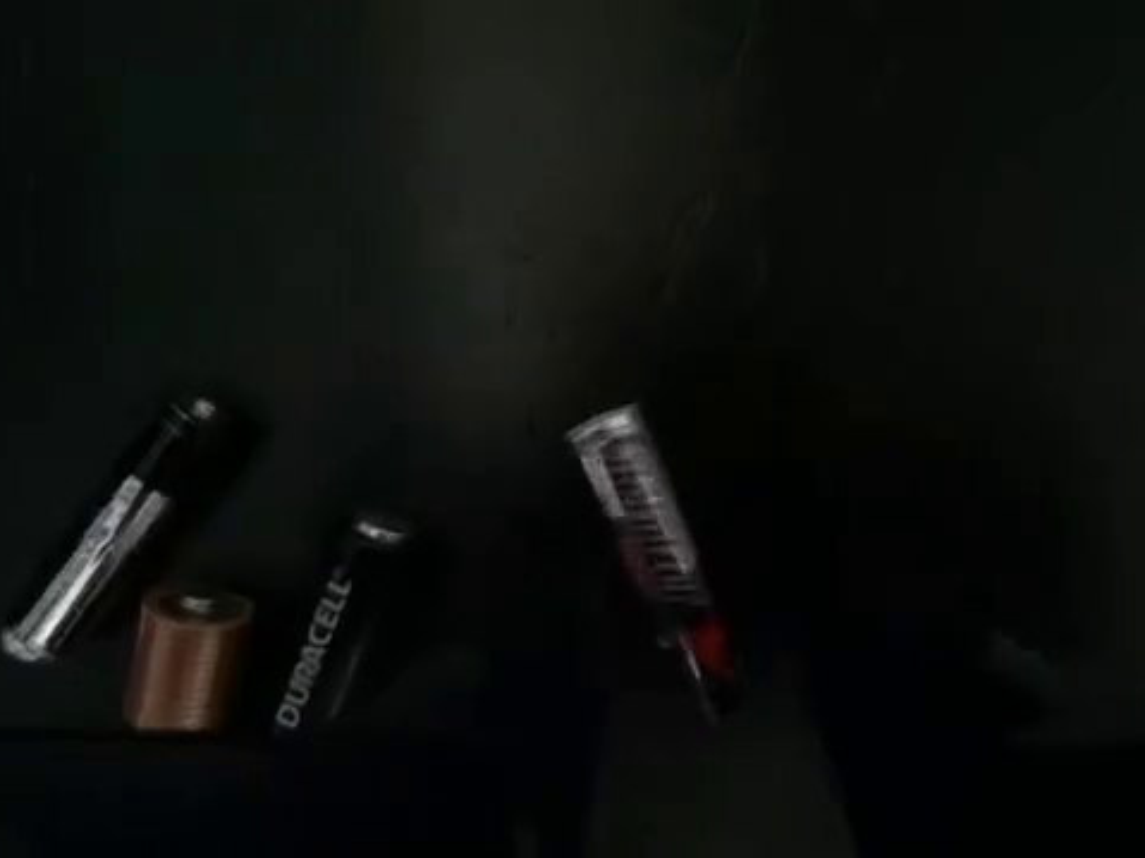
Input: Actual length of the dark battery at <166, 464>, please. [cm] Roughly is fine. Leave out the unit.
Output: 4
